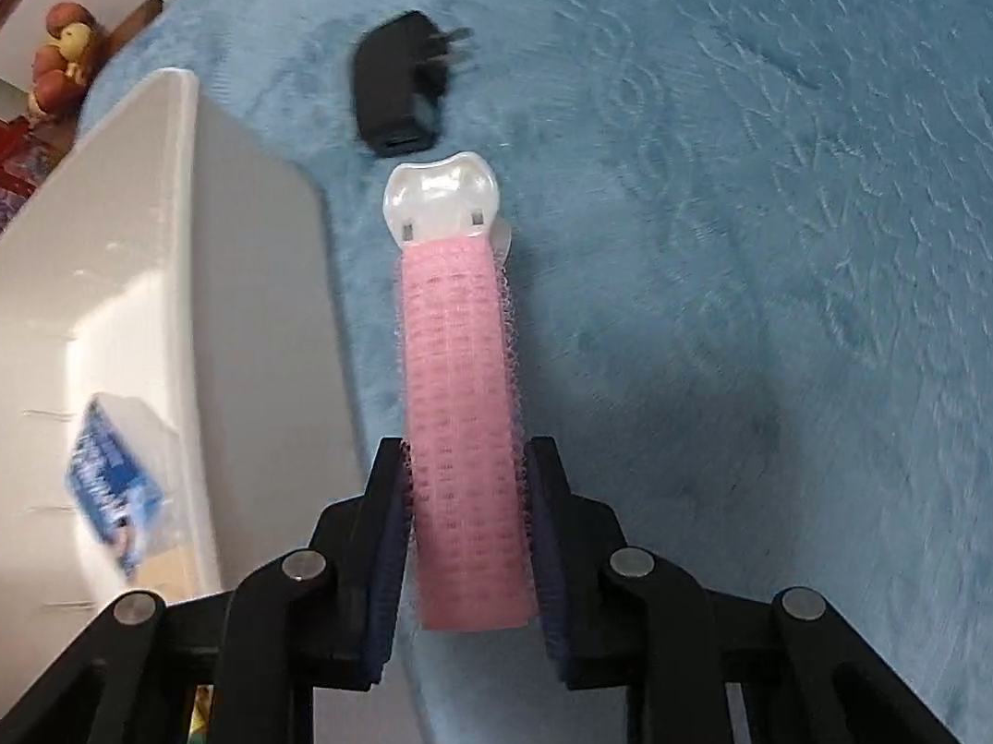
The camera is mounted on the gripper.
Question: If a radar at the camera scanned the scene, which of the pink hair roller or the black charger plug would give the shorter echo delay?
Answer: the pink hair roller

Question: Would a small pan to the right move the bin @ <109, 302> closer to the edge of the picture?
Answer: yes

Question: Sliding the bin @ <109, 302> straight sideways out of the frame, which way is the longer trip, left or right?
Answer: right

